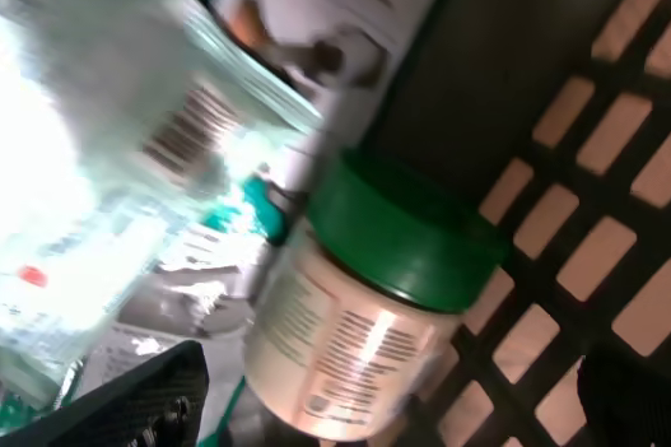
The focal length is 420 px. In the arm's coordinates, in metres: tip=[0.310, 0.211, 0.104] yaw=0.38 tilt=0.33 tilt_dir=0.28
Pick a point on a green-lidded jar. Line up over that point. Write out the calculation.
Green-lidded jar: pixel (360, 306)
Spot straight below the gripper: (358, 299)
Error right in the image: about 0.000 m
Error up in the image: about -0.002 m
Image right, in the arm's axes = (cos(yaw), sin(yaw)) = (cos(0.38), sin(0.38)) = (0.929, 0.371)
Image up, in the arm's axes = (-sin(yaw), cos(yaw)) = (-0.371, 0.929)
Move = error right * image right + error up * image up = 0.000 * (0.929, 0.371) + (-0.002) * (-0.371, 0.929) = (0.001, -0.002) m
Goal = tip + move = (0.310, 0.211) + (0.001, -0.002) = (0.311, 0.209) m
Distance to move = sqrt(0.001^2 + (-0.002)^2) = 0.002 m
Lined up already (within 0.02 m)? 0.002 < 0.02, so yes
